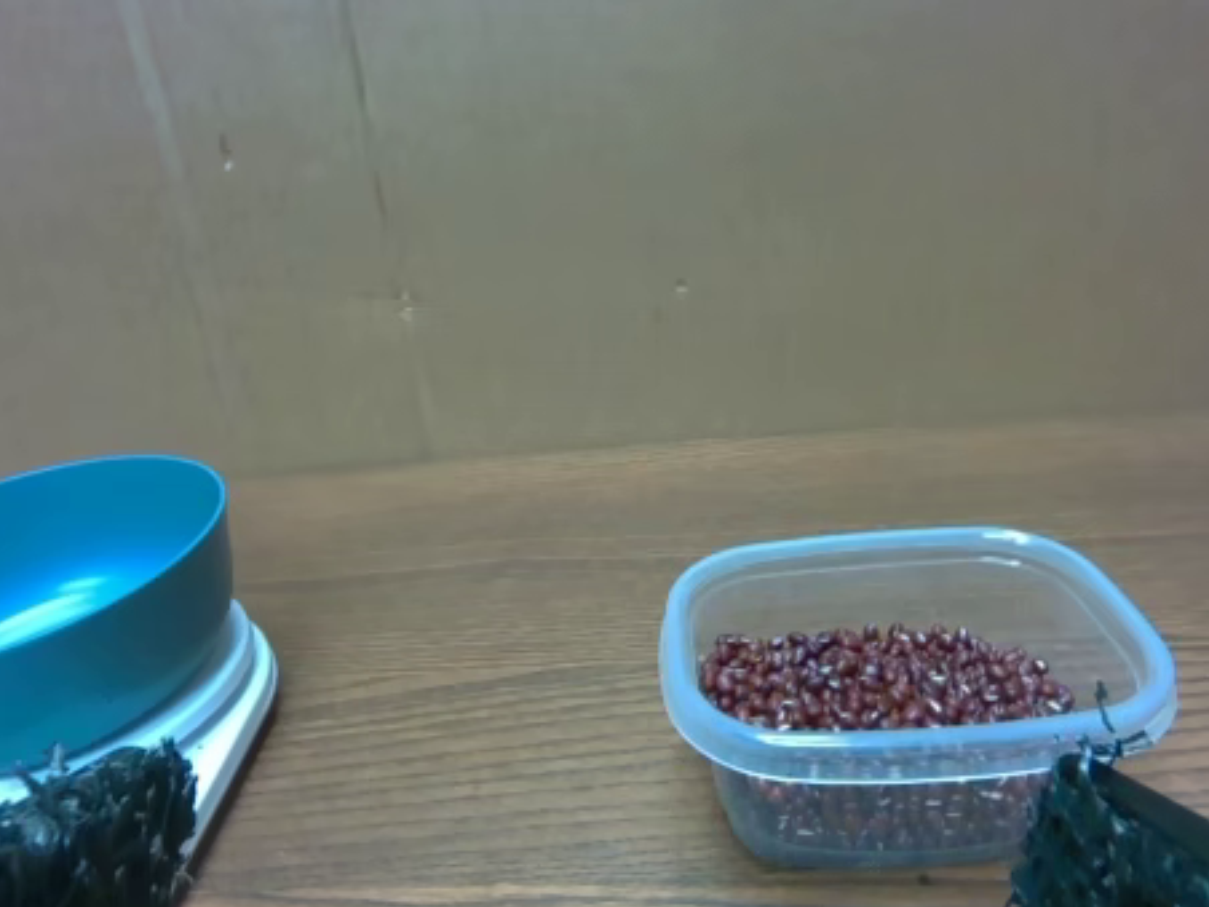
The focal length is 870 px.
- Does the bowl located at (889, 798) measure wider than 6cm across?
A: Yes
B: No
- A
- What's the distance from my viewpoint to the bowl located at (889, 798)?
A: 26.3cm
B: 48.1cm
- A
